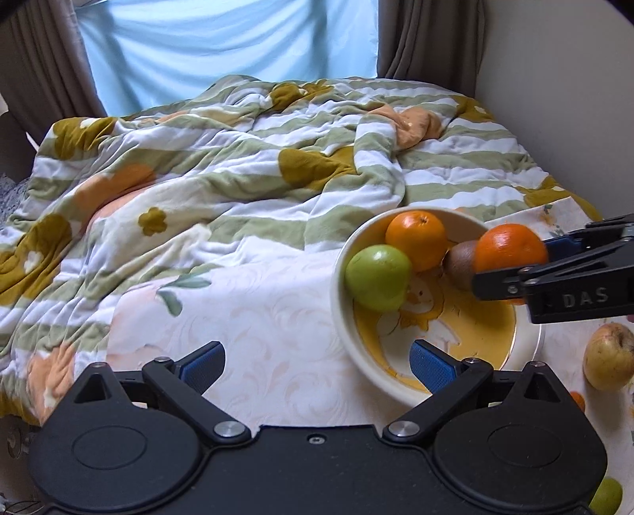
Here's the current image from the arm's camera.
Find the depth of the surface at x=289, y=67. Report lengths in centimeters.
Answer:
106.5 cm
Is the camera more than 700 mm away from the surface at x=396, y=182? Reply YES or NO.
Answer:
NO
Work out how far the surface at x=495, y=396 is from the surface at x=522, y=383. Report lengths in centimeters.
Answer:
1.3 cm
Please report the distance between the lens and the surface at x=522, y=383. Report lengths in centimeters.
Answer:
7.1 cm
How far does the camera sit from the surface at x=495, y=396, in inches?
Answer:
3.2 in
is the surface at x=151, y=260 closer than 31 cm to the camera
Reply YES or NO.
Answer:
NO
